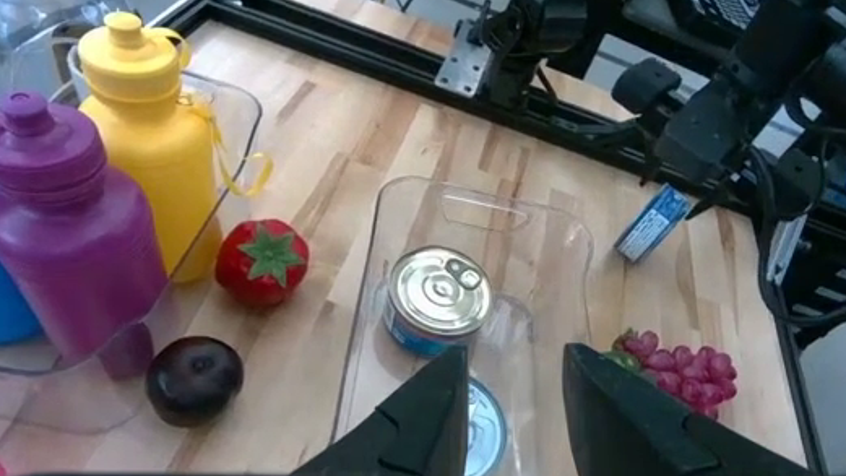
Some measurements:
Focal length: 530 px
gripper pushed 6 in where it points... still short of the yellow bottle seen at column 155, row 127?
Yes.
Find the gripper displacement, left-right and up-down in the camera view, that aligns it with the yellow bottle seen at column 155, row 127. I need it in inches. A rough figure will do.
left: 8 and up: 1
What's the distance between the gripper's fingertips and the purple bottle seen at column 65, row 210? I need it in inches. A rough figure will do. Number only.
10
